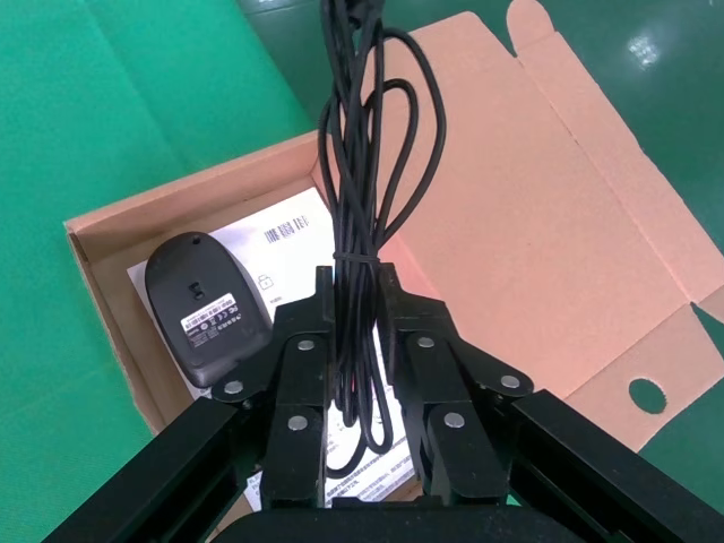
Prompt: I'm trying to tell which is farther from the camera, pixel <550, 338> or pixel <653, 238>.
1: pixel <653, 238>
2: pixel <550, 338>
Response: 1

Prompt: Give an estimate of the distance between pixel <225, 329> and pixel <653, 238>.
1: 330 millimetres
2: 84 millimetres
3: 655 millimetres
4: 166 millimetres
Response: 1

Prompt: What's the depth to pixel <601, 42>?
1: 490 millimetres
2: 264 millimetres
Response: 1

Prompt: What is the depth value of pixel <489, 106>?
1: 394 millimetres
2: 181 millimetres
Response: 1

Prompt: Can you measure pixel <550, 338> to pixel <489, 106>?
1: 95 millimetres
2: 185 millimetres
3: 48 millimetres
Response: 2

